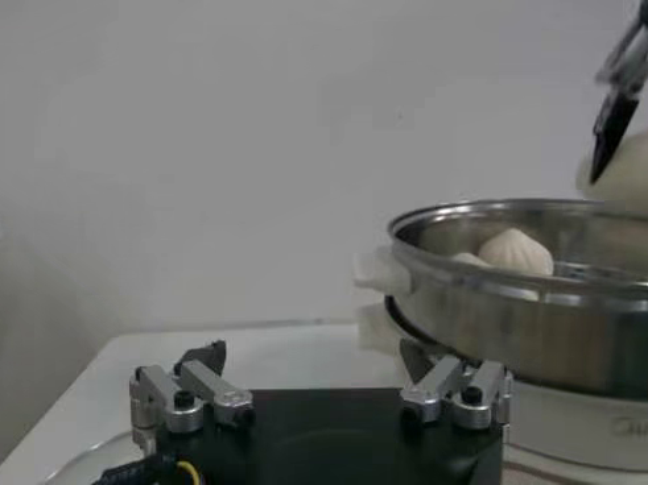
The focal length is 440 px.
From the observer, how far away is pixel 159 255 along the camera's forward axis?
0.705 metres

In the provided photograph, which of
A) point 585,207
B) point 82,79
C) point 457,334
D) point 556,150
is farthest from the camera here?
point 556,150

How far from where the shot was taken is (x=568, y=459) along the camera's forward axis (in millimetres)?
299

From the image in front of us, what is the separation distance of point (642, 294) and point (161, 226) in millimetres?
624

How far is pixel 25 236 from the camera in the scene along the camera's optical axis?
2.251 ft

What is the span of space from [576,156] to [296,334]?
20.24 inches

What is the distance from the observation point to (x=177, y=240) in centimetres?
70.0

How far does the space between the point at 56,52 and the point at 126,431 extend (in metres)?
0.549

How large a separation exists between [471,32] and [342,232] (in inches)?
13.57

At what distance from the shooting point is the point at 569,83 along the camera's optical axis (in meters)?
0.674

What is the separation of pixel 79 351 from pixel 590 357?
0.772m

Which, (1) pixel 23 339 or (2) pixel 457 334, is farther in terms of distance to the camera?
(1) pixel 23 339

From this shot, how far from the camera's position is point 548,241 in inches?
19.98

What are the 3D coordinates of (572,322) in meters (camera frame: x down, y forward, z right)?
(0.048, 0.273, 0.149)

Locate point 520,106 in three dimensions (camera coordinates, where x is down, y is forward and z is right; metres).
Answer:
(-0.203, 0.676, 0.291)

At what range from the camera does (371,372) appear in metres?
0.586

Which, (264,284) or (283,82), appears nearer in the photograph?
(283,82)

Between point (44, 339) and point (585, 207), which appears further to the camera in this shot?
point (44, 339)

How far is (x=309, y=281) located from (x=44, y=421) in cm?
42.1

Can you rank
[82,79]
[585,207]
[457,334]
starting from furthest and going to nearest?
[82,79] > [585,207] > [457,334]

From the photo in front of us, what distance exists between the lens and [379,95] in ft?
2.161

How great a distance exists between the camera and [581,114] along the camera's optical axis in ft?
2.250

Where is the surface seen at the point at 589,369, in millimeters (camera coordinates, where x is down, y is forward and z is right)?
(77, 275, 160)
